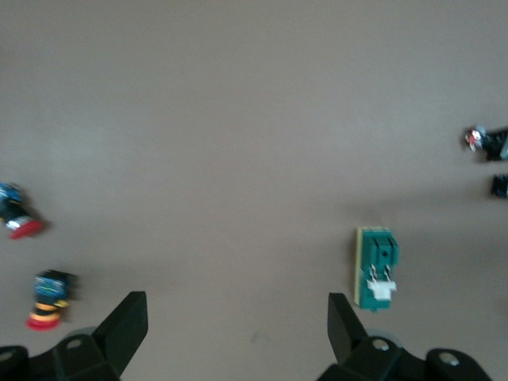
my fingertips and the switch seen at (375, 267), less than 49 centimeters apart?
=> Yes
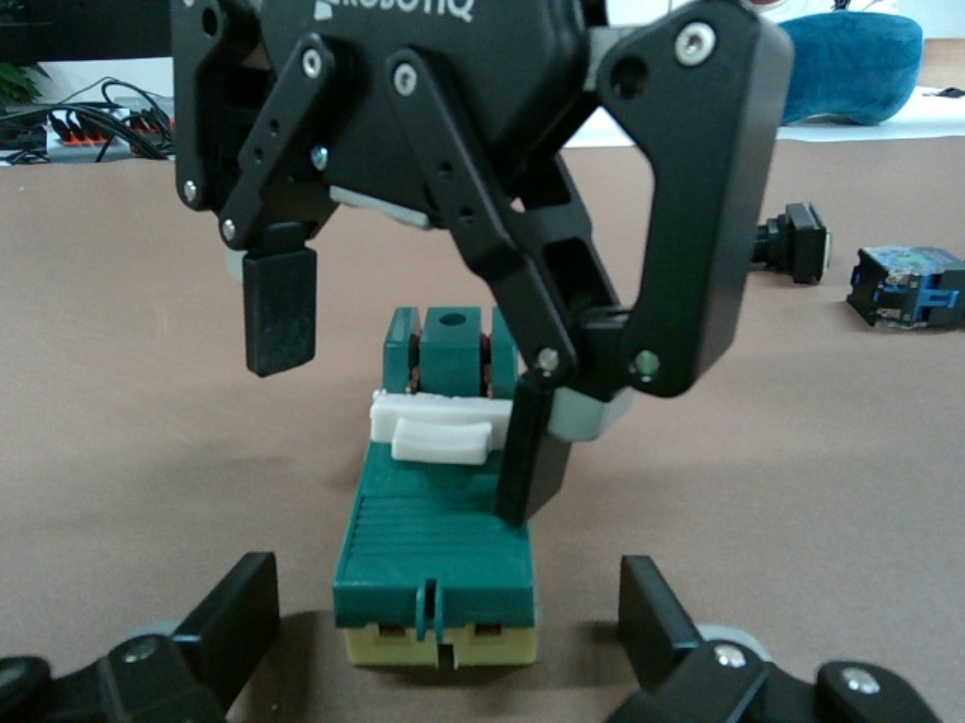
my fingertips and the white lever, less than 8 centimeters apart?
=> Yes
